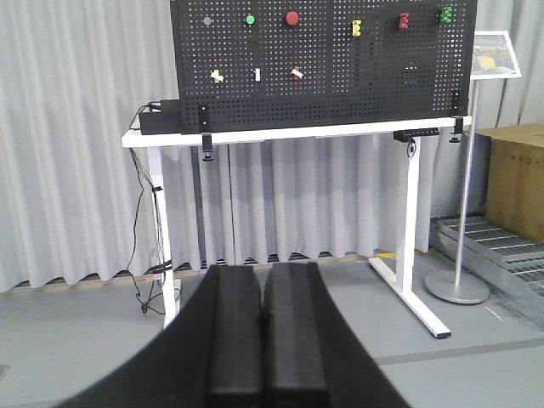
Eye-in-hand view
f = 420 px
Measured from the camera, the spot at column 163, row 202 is 1.61 m away.
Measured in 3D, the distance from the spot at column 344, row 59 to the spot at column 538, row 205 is 1.26 m.
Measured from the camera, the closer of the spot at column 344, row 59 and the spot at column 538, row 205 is the spot at column 344, row 59.
